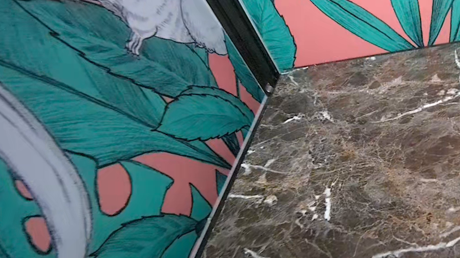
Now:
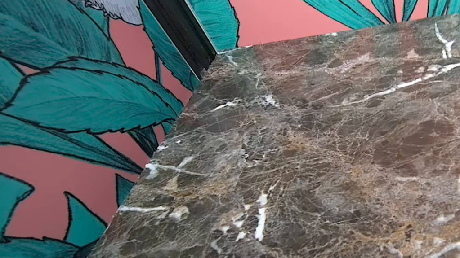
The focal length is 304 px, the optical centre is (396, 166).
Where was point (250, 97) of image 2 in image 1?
[311, 112]
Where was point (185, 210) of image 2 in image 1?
[274, 198]
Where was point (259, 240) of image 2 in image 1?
[327, 220]
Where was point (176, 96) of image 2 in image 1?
[249, 107]
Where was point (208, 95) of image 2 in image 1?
[279, 110]
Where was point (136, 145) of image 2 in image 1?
[226, 147]
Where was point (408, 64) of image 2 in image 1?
[432, 87]
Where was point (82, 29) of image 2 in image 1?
[193, 65]
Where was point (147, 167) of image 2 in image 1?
[243, 166]
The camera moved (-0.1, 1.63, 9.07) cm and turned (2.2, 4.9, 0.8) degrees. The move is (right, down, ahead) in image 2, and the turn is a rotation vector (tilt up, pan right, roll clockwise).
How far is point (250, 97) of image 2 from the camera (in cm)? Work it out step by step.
Match in image 1: (311, 112)
Lens distortion: small
Without the rotation = (311, 112) rotated by (-2.2, -4.9, -0.8) degrees = (282, 124)
Parallax in x = 282 − 250 = 32 px
Pixels from centre = 282 − 396 = -114 px
Depth = (focal length × move right − pixels from centre × move ahead) ÷ parallax = (304 × (-0.1) − (-114) × 9.07) ÷ 32 = (-30.4 − (-1033.98)) ÷ 32 = 1003.58 ÷ 32 = 31.4 cm
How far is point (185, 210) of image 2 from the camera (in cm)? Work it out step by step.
Match in image 1: (274, 198)
Lens distortion: small
Without the rotation = (274, 198) rotated by (-2.2, -4.9, -0.8) degrees = (243, 213)
Parallax in x = 243 − 185 = 58 px
Pixels from centre = 243 − 396 = -153 px
Depth = (focal length × move right − pixels from centre × move ahead) ÷ parallax = (304 × (-0.1) − (-153) × 9.07) ÷ 58 = (-30.4 − (-1387.71)) ÷ 58 = 1357.31 ÷ 58 = 23.4 cm
